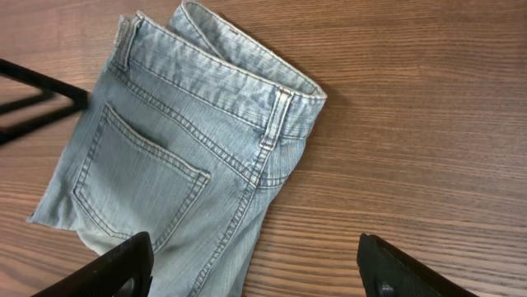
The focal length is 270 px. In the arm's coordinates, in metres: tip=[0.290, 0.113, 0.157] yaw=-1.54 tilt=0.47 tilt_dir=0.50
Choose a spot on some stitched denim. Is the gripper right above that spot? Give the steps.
Stitched denim: at (182, 153)
Where the gripper would land: (300, 181)
Offset right in the picture ≈ -0.107 m
Offset up in the picture ≈ 0.026 m
Picture right, in the arm's axes = (cos(yaw), sin(yaw)) = (cos(-1.54), sin(-1.54)) = (0.031, -1.000)
Picture up, in the arm's axes = (-sin(yaw), cos(yaw)) = (1.000, 0.031)
Move = offset right × picture right + offset up × picture up = -0.107 × (0.031, -1.000) + 0.026 × (1.000, 0.031) = (0.023, 0.108) m
Target = tip + move = (0.290, 0.113) + (0.023, 0.108) = (0.313, 0.221) m
Distance to move = √(0.023² + 0.108²) = 0.110 m
Lined up (within 0.02 m)? 0.110 ≥ 0.02, so no
